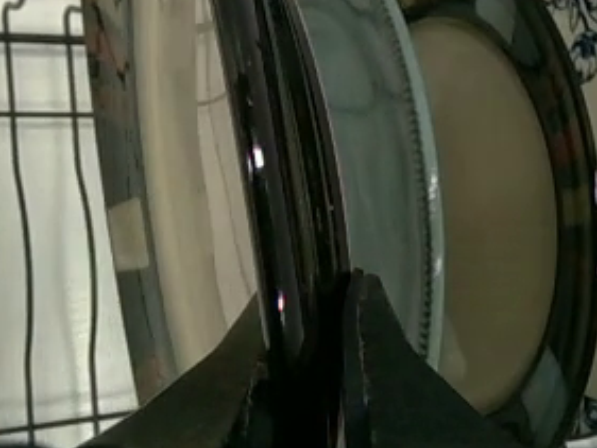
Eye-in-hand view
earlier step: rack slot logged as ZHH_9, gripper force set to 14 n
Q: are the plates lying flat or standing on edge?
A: standing on edge
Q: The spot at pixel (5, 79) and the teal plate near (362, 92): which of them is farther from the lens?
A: The spot at pixel (5, 79).
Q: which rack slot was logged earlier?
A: the rack slot logged earlier was ZHH_9.
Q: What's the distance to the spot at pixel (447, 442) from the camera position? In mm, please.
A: 75 millimetres.
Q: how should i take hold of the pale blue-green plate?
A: grip it gently by the rim and lift it straight out so it doesn't knock the plates beside it.
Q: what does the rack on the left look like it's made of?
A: thin metal wire
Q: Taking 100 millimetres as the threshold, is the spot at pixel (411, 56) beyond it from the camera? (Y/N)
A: Y.
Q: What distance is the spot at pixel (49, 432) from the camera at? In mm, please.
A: 374 millimetres.
